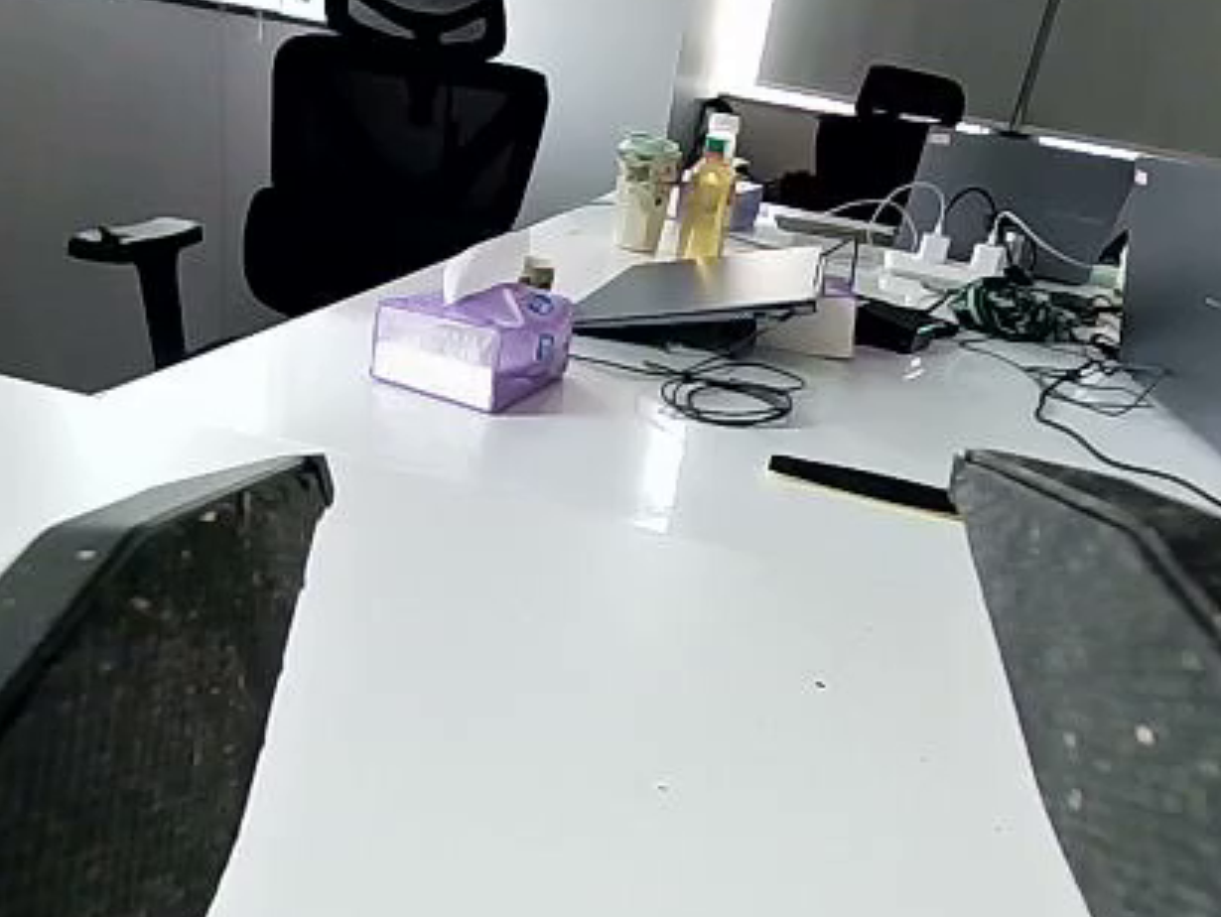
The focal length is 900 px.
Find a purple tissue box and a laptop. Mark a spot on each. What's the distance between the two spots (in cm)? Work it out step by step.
Purple tissue box: pixel (477, 352), depth ≈ 57.8 cm
Laptop: pixel (1204, 302), depth ≈ 78.6 cm
Offset in the image plane ≈ 60.0 cm
Depth offset = 78.6 − 57.8 = 20.8 cm
Straight-line distance = √(offset in the image plane² + depth offset²) = √(60.0² + 20.8²) = 63.5 cm
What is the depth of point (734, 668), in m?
0.372
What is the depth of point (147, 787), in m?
0.065
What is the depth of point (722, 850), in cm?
28.3
